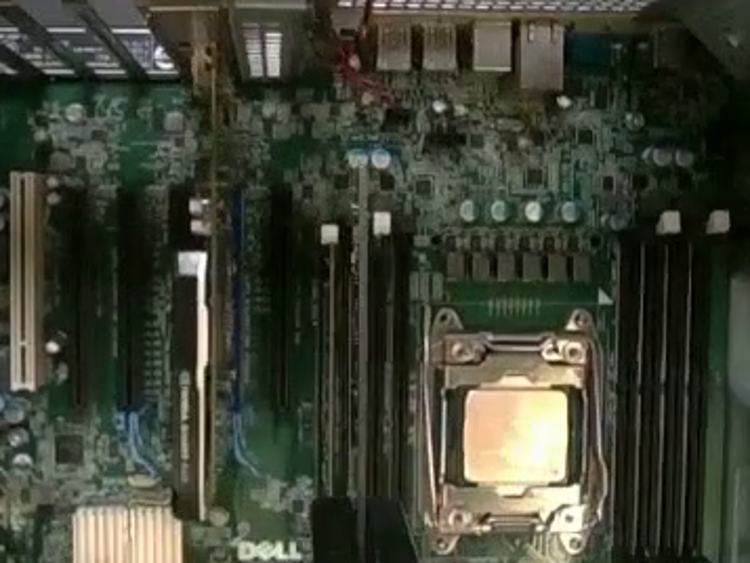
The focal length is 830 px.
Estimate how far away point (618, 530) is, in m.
0.34
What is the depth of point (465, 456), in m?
0.34
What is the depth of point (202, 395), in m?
0.27
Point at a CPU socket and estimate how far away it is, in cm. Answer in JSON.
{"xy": [513, 454], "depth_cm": 33.8}
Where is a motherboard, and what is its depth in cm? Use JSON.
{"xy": [414, 280], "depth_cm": 34.0}
